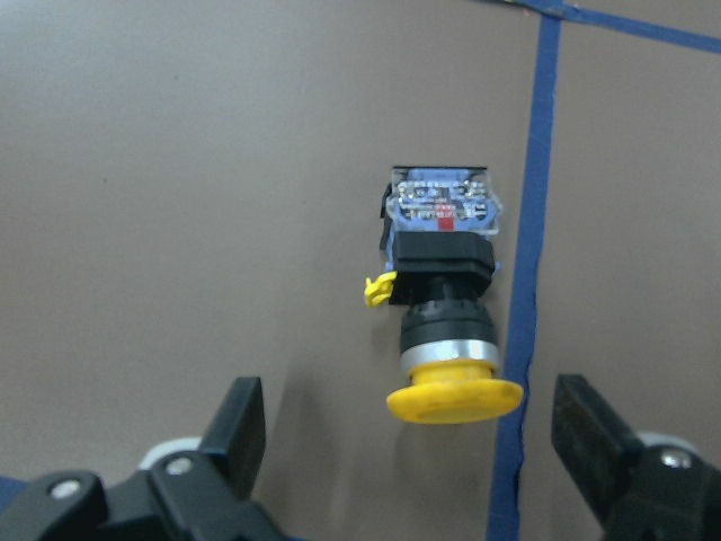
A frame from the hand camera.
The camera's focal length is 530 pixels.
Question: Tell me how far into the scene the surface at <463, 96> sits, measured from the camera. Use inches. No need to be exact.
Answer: Close to 9 in.

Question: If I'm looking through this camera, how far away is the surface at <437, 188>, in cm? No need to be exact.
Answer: It's 17 cm away.

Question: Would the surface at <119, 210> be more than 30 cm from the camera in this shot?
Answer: No

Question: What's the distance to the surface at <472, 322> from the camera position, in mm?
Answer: I'd estimate 152 mm.

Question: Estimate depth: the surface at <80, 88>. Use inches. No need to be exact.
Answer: It's roughly 8 in from the lens.

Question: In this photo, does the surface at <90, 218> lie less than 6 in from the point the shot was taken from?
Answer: No

